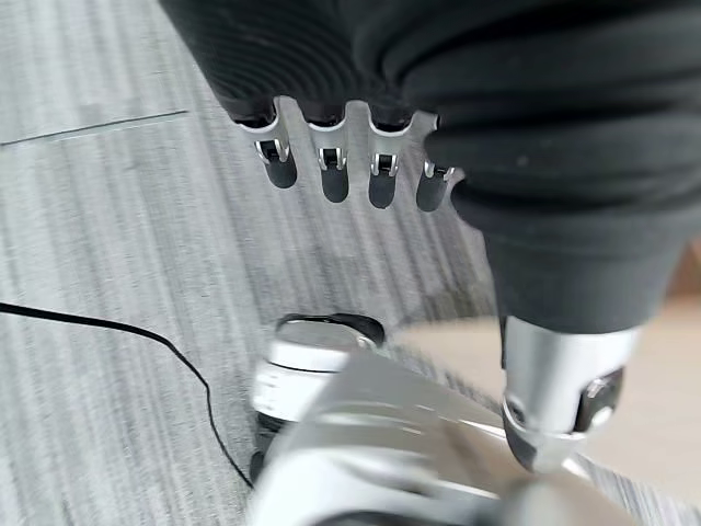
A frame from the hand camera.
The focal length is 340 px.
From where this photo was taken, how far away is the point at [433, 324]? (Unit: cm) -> Approximately 64.2 cm.
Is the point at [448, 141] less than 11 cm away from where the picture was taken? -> Yes.
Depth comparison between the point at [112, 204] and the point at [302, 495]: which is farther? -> The point at [112, 204].
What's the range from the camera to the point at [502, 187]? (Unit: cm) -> Approximately 6.3 cm.
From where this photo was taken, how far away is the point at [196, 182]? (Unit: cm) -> Approximately 61.5 cm.
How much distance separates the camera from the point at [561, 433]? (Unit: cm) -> Approximately 8.1 cm.
